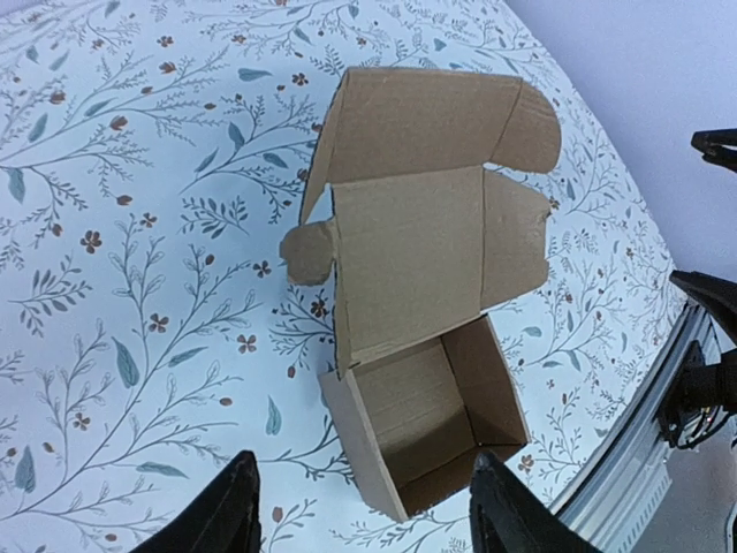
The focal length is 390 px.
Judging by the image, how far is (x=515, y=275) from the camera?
24.5 centimetres

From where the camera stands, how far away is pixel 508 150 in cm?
21.5

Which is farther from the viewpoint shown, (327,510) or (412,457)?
(412,457)

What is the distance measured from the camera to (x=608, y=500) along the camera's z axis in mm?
327

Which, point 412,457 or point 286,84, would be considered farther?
point 286,84

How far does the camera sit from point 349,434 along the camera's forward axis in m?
0.234

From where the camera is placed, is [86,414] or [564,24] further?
[564,24]

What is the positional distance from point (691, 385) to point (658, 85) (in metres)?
0.478

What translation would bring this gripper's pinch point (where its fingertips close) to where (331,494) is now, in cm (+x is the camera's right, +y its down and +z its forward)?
(-2.4, 10.3, 14.9)

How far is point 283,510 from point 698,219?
28.44 inches

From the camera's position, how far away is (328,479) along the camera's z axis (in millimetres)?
245

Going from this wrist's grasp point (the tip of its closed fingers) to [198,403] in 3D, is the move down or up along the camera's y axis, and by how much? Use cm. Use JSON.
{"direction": "down", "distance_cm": 3.4}

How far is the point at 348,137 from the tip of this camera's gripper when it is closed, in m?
0.131

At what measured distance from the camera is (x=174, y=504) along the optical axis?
203mm

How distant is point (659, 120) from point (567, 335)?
452mm

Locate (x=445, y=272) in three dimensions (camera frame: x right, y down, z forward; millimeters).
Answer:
(48, 1, 231)

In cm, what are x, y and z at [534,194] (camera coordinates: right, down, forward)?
(10.6, -4.8, 22.6)

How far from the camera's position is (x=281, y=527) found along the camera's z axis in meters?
0.222

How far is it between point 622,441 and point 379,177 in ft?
1.364

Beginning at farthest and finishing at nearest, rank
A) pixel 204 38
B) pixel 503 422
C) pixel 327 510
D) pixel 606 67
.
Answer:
pixel 606 67
pixel 204 38
pixel 503 422
pixel 327 510

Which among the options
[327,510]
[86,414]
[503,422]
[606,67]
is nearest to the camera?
[86,414]

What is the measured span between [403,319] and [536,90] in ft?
0.495

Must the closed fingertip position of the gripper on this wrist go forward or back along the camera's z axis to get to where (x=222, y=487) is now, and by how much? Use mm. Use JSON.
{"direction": "back", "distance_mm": 21}

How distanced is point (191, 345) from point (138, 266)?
2.63 inches

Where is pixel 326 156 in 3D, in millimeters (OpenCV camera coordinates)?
(-16, -48, 160)

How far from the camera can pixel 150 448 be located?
0.209 m

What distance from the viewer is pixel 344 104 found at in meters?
0.148
